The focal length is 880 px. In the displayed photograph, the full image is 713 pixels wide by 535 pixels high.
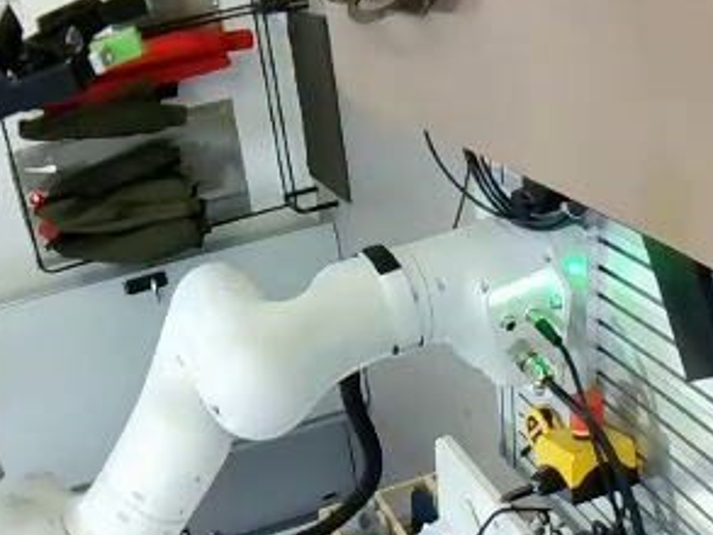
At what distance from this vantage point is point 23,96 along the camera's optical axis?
66.7cm

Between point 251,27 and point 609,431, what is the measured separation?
3733 millimetres

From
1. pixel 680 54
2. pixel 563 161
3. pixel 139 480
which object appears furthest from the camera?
pixel 139 480

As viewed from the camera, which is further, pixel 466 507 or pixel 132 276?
pixel 132 276

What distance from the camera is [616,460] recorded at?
820mm

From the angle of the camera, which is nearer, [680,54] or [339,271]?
[680,54]

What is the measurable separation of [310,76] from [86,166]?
117.6cm

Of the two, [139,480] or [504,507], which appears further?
[504,507]

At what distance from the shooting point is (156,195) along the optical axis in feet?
13.674

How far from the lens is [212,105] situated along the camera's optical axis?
4.293 m

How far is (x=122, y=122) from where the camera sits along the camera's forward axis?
3.974m

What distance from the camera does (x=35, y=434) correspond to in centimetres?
438.0

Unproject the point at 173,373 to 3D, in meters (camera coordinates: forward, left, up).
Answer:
(0.836, 0.176, -0.101)

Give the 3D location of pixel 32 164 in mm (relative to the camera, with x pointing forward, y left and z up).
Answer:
(4001, 1532, 513)

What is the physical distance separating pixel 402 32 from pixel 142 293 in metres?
3.820

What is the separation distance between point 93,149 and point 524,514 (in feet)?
11.540

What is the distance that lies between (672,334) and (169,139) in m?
3.705

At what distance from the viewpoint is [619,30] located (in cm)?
48.4

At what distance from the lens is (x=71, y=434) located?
14.619 feet

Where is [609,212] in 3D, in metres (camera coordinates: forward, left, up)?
(0.546, -0.160, 0.037)

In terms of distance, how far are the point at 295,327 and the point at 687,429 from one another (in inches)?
14.85

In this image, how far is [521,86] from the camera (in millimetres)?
611

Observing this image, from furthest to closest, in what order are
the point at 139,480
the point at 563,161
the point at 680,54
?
1. the point at 139,480
2. the point at 563,161
3. the point at 680,54
